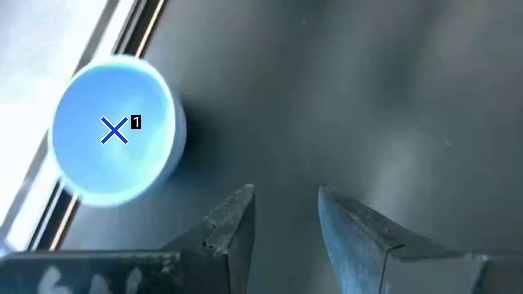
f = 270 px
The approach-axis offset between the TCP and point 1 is 21 cm.
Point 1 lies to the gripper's left.
